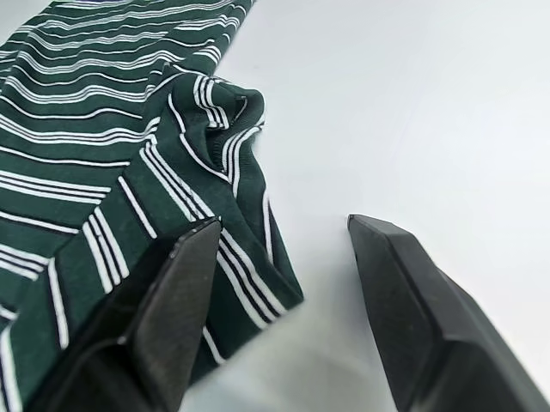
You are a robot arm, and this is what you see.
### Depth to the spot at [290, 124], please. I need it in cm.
13.3 centimeters

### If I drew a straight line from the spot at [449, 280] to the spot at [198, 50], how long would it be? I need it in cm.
19.8 centimeters

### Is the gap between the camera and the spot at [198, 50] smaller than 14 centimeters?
No

